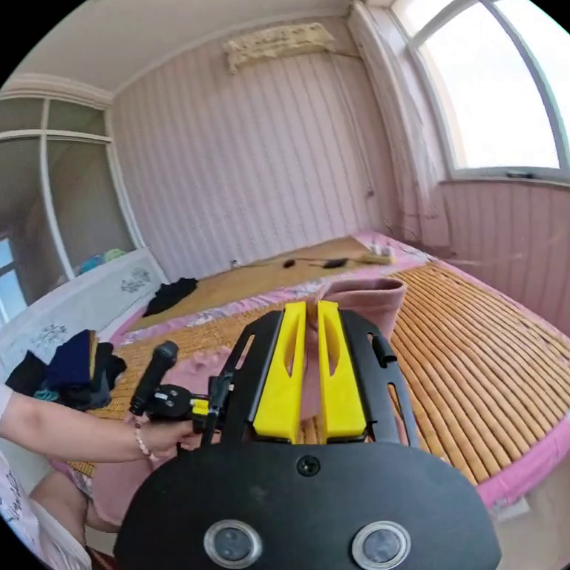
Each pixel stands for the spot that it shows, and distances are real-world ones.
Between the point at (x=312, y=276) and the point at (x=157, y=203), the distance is 1.76m.
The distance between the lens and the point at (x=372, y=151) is 1.67m.
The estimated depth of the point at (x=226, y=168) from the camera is 1.74m.
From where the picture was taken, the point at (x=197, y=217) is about 1.90m away.
